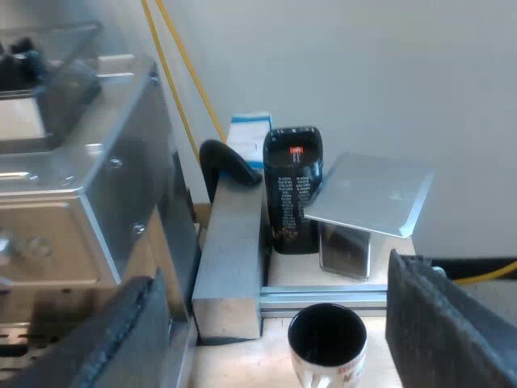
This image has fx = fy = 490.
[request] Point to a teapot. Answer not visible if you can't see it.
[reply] not visible
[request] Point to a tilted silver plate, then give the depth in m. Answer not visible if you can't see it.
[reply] column 372, row 194, 0.649 meters
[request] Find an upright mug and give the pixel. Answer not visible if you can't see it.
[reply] column 327, row 343
